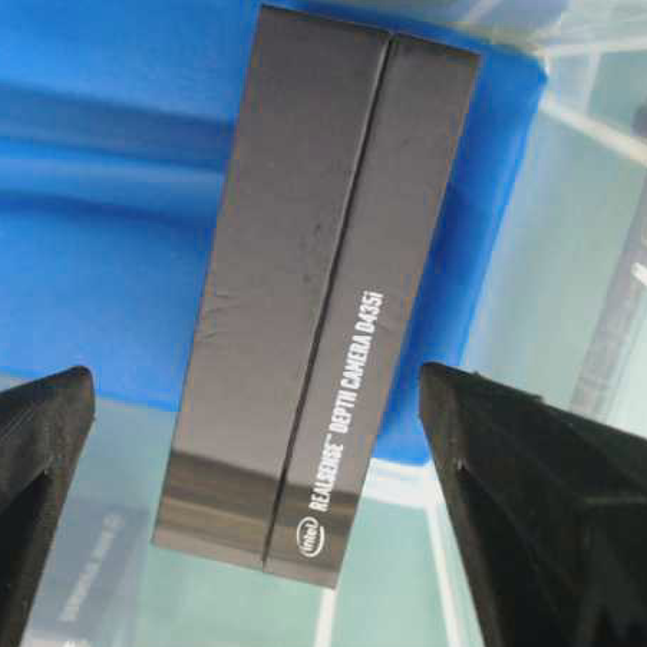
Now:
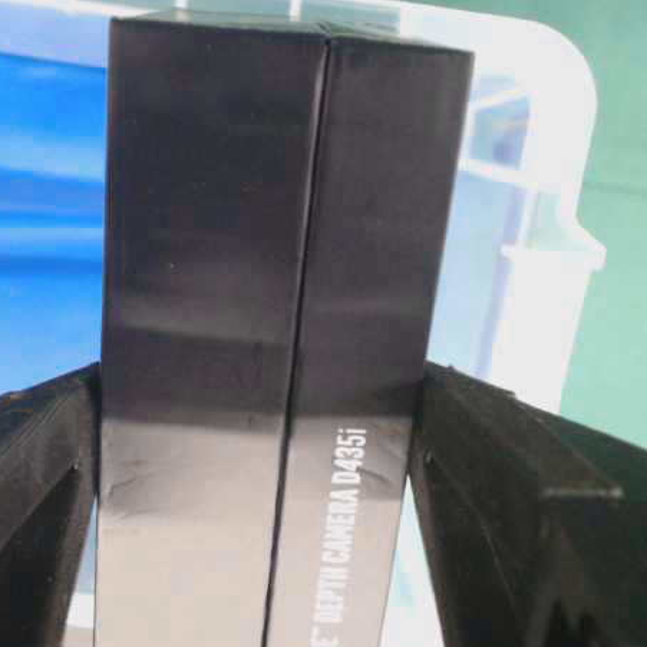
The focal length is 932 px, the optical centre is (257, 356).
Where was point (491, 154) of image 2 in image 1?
[629, 119]
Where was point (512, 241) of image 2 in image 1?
out of view
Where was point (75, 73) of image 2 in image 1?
out of view
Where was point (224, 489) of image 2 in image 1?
out of view
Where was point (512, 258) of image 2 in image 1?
out of view
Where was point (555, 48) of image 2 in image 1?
out of view
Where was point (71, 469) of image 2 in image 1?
on the gripper
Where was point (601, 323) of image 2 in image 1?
out of view
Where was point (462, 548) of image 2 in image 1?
on the gripper
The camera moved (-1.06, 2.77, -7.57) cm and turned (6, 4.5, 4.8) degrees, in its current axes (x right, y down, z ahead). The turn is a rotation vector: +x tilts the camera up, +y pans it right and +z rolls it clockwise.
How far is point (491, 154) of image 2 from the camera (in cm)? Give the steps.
In image 1: (629, 119)
Lens distortion: small
Corrected for the turn = (629, 119) rotated by (-6, -4.5, -4.8) degrees = (524, 200)
Shift in y = 200 - 154 = 46 px
Pixels from centre = 200 - 356 = -156 px
Depth = (focal length · move down - pixels from centre · move ahead) / shift = (932 · 2.77 - (-156) · (-7.57)) / 46 = (2581.64 - 1180.92) / 46 = 1400.72 / 46 = 30.5 cm
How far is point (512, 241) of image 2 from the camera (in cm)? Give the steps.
In image 1: out of view, so can't triangulate
Depth ≈ 26.4 cm
